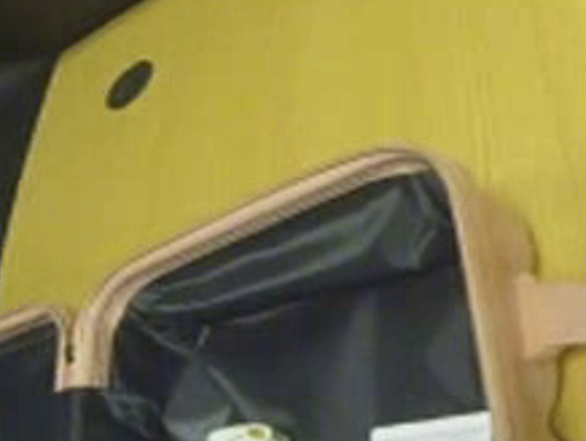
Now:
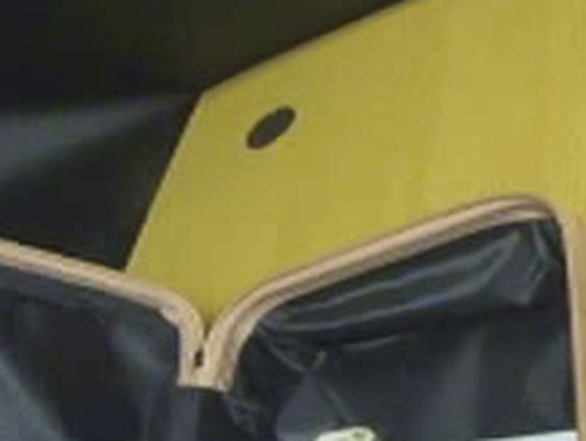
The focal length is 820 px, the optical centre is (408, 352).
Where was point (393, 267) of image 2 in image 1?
[263, 242]
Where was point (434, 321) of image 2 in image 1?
[319, 289]
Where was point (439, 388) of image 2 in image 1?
[335, 364]
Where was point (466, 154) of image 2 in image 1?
[337, 100]
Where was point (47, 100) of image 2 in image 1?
out of view
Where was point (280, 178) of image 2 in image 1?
[144, 140]
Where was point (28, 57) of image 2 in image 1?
out of view
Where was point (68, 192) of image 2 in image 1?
out of view
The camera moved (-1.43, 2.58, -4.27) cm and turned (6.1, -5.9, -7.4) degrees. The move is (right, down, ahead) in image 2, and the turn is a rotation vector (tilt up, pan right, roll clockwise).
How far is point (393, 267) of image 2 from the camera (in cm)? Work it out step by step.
Same point in image 1: (263, 242)
Lens distortion: too large to triangulate
Depth by eye ≈ 40.3 cm
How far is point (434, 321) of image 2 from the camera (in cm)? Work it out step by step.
Same point in image 1: (319, 289)
Lens distortion: too large to triangulate
Depth by eye ≈ 42.0 cm
